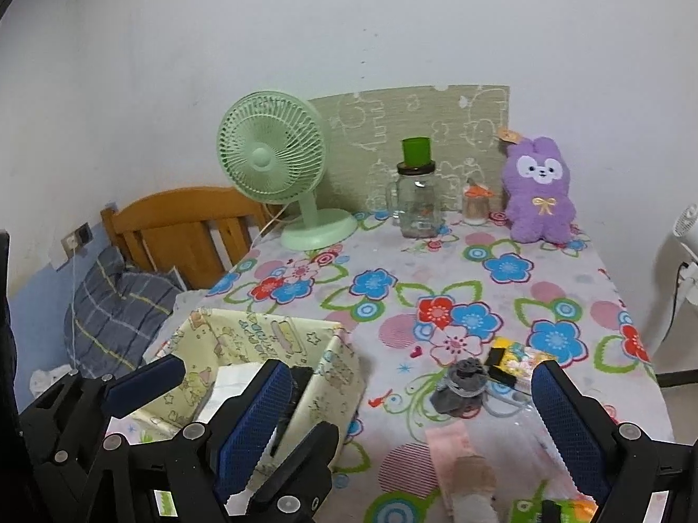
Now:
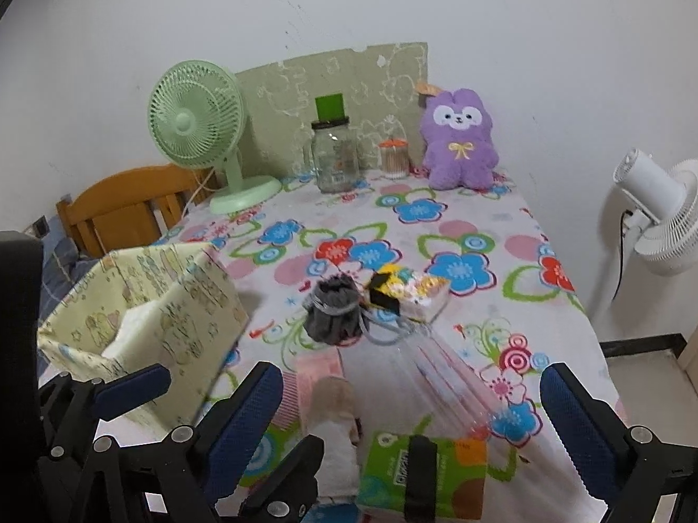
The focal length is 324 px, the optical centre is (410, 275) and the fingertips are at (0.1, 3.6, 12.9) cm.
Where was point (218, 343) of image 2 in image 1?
[346, 418]
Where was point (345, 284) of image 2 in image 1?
[479, 370]
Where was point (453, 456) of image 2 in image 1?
[573, 514]
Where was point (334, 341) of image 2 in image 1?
[458, 414]
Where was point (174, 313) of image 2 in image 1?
[319, 406]
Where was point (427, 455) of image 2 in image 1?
[554, 515]
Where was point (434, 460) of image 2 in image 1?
[559, 518]
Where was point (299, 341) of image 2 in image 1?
[422, 412]
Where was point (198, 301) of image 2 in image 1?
[334, 386]
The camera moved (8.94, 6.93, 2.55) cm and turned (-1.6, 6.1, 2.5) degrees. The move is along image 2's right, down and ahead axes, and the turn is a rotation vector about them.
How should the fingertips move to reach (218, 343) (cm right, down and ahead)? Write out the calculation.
Same point in image 1: (346, 418)
Lens distortion: too large to triangulate
Depth by eye ~ 25.3 cm
Right of the camera ~ -17.5 cm
Down from the camera ~ 6.3 cm
From the fingertips = (right, down, depth) - fingertips = (-17.5, 6.3, 25.3) - (0.1, 3.6, 12.9) = (-17.6, 2.7, 12.4) cm
Between the fingers? no
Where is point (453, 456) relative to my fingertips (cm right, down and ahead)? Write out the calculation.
Same point in image 1: (573, 514)
Lens distortion: too large to triangulate
Depth by eye ~ 16.9 cm
Right of the camera ~ 2.6 cm
Down from the camera ~ 10.7 cm
From the fingertips = (right, down, depth) - fingertips = (2.6, 10.7, 16.9) - (0.1, 3.6, 12.9) = (2.5, 7.1, 4.0) cm
Between the fingers? no
